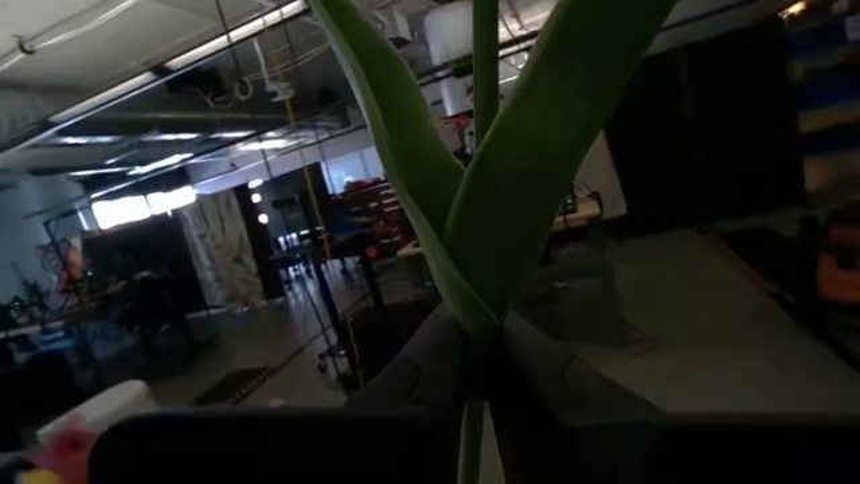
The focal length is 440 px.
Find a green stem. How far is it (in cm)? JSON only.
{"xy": [485, 20], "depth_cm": 8.8}
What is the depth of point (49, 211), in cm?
443.2
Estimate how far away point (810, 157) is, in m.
3.964
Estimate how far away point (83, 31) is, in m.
3.236
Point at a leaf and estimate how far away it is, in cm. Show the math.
Pixel: (598, 32)
Opposite edges: (500, 113), (582, 156)
Size in the image = sqrt((582 - 500)**2 + (156 - 113)**2) = 93 px
Real size ~ 1.7 cm
Depth = focal length * real size / size in the image = 440 * 1.7 / 93 = 8.0 cm
